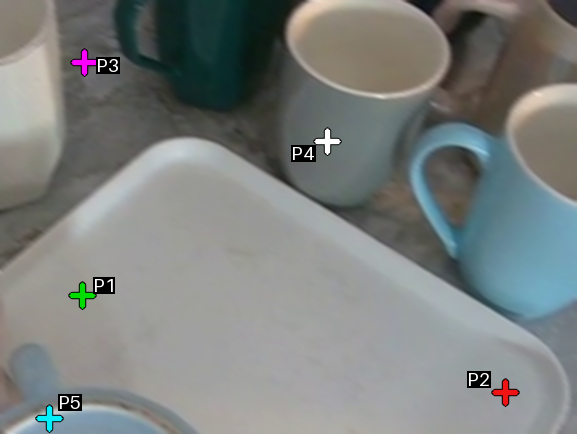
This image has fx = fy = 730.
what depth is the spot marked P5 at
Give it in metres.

0.245

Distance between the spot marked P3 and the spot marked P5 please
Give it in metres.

0.313

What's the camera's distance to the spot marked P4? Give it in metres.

0.389

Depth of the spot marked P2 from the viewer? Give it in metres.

0.376

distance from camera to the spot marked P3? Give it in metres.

0.498

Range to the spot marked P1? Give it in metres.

0.377

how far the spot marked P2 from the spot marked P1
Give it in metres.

0.225

